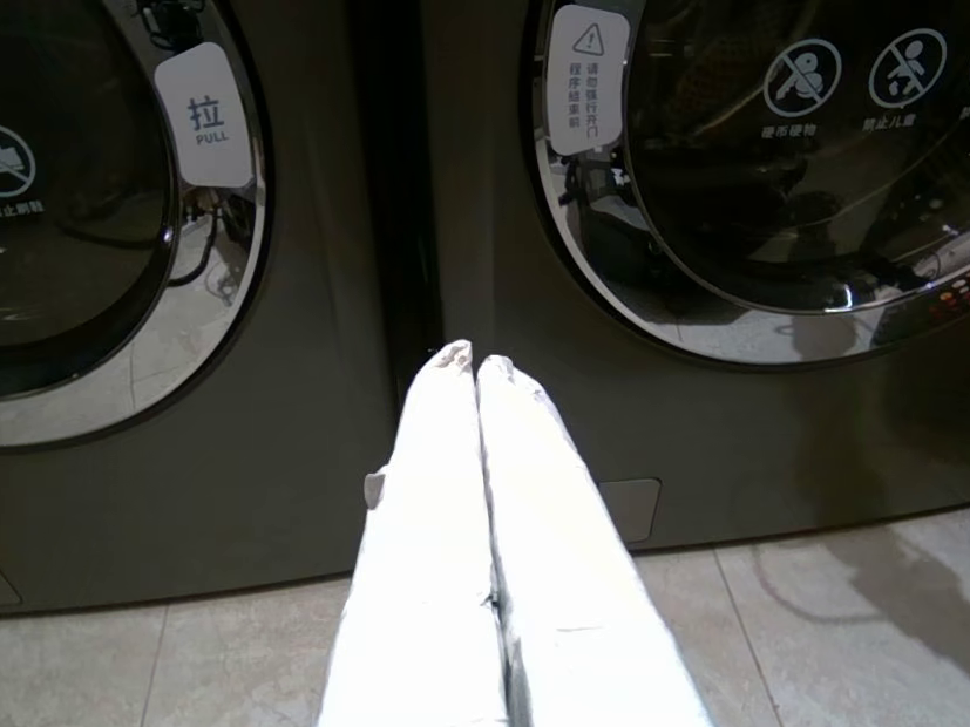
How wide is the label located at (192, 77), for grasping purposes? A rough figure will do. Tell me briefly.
Probably around 53 mm.

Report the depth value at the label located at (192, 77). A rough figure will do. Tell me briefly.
Depth: 522 mm.

